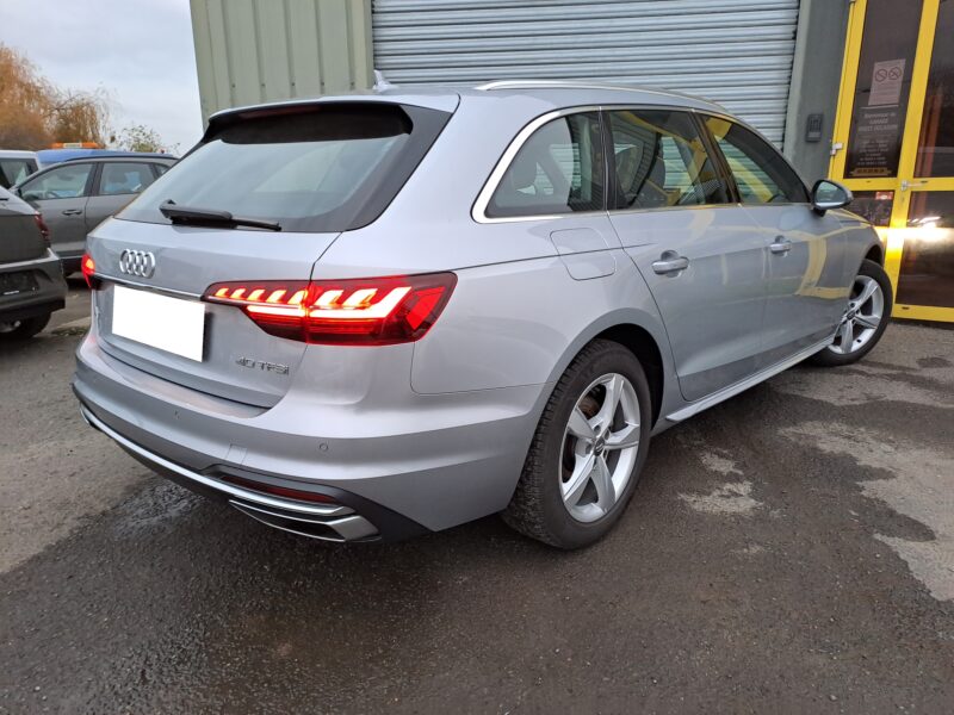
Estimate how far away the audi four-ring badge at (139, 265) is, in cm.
180.4
